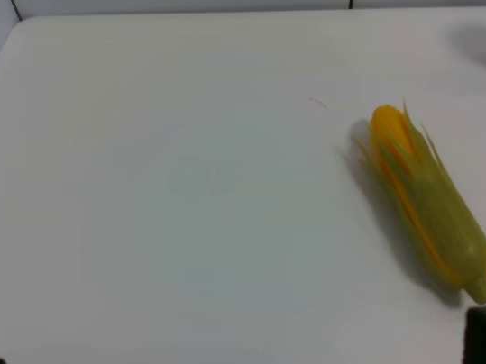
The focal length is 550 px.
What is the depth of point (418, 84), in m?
0.572
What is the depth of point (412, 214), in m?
0.432
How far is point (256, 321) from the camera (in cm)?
39.9
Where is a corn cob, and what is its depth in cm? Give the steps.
Pixel: (429, 206)
Endpoints: (401, 222), (456, 191)
Size in the image = sqrt((456 - 401)^2 + (222 - 191)^2) = 63 px
True size: about 4.8 cm
Distance = focal length * true size / size in the image = 550 * 4.8 / 63 = 41.9 cm
